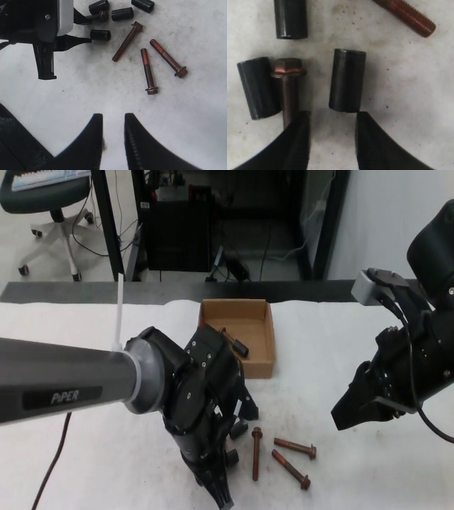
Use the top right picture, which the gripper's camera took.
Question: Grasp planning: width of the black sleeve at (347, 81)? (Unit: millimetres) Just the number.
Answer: 17

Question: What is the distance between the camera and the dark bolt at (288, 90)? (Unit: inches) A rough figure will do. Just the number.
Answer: 5

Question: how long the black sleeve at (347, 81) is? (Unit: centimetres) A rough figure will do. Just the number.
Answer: 3

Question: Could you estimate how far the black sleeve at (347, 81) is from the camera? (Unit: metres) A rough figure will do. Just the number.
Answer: 0.11

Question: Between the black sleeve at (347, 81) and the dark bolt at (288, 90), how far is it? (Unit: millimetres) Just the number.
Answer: 35

